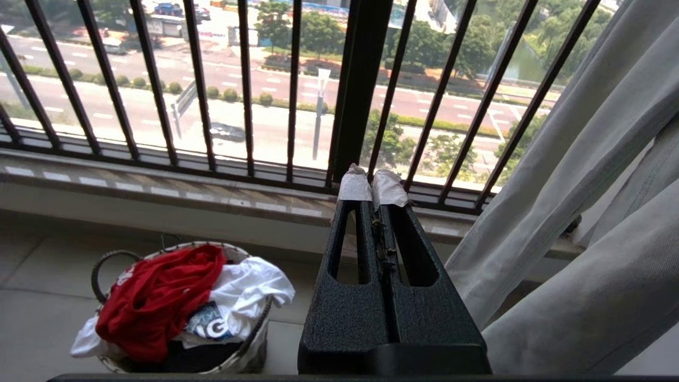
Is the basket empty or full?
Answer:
Full of clothes
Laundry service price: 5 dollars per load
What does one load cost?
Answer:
One load costs 5 dollars.
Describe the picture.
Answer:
A black gripper with white-wrapped tips points toward a barred window above a road, with a basket of clothes on the left and a pale curtain on the right.
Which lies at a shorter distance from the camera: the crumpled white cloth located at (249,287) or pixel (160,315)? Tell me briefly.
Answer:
Pixel (160,315) is nearer.
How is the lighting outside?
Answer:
Bright and slightly overexposed
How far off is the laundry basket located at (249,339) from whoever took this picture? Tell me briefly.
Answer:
27.5 inches, roughly.
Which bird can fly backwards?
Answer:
The hummingbird
